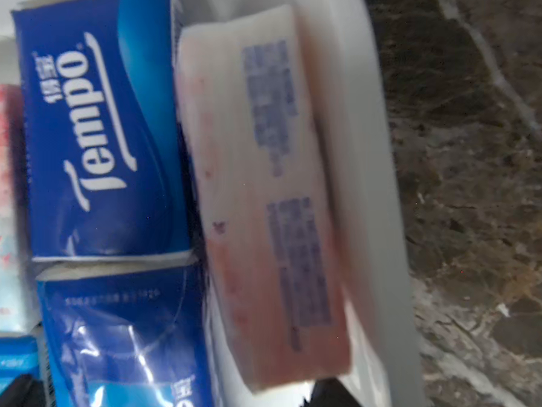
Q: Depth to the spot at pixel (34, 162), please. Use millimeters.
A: About 108 millimeters.
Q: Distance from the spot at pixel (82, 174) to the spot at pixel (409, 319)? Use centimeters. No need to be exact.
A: I get 8 centimeters.
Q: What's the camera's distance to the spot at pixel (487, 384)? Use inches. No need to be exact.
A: I'd estimate 6 inches.
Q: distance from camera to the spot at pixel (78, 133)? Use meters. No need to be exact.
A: Roughly 0.11 meters from the viewpoint.
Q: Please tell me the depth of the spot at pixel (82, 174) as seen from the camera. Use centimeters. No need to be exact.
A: Maybe 11 centimeters.
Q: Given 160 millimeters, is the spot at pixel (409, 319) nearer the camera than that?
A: yep
